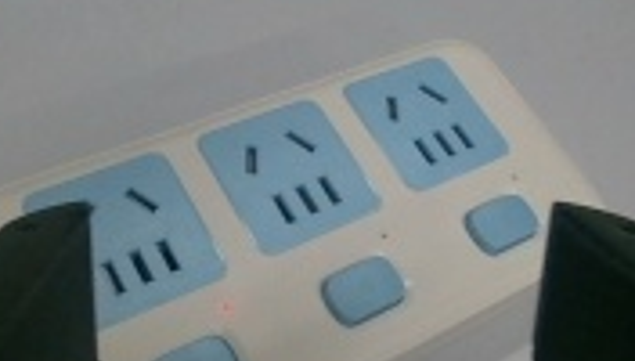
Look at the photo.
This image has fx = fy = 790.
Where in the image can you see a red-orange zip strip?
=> no red-orange zip strip in this image
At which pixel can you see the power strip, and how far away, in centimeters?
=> (261, 261), 17.0 cm
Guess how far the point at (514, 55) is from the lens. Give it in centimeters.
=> roughly 27.1 cm
